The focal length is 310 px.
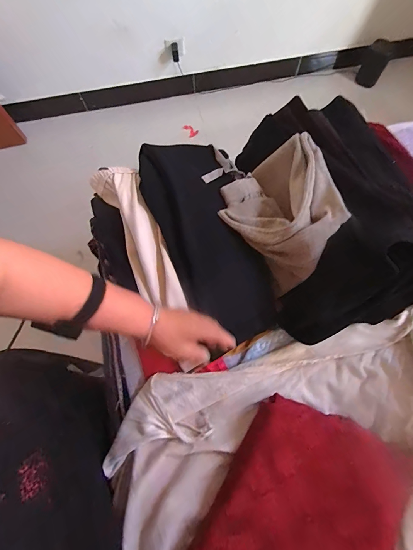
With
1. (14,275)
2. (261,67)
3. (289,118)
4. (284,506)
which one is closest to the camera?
(14,275)

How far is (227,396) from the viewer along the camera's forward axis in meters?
0.711

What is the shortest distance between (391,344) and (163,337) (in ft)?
1.756

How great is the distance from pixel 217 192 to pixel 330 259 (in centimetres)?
29.2

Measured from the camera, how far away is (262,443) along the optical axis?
649 millimetres

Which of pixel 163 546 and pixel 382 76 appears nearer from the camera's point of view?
pixel 163 546

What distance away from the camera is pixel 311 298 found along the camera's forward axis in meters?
0.640

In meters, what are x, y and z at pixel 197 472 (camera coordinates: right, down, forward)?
(-0.019, 0.388, 0.685)

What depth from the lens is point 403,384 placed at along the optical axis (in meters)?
0.688

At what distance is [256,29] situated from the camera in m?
1.493

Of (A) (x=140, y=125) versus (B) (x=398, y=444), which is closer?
(B) (x=398, y=444)

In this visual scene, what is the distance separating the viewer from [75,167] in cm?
195.9

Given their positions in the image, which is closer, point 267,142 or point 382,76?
point 267,142

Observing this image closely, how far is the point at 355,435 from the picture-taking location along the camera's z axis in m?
0.638

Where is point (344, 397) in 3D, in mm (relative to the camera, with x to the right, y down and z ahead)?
(300, 257, 712)

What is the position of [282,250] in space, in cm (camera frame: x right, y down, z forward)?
(15.1, -5.5, 60.7)

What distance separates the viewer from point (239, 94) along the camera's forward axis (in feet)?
5.670

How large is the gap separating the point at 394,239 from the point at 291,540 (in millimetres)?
570

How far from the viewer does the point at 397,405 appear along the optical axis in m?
0.680

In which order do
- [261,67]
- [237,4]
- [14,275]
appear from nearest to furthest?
[14,275], [237,4], [261,67]

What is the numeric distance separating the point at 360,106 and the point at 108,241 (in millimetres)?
1915

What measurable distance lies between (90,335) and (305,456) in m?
0.623

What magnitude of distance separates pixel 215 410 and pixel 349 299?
36.6cm
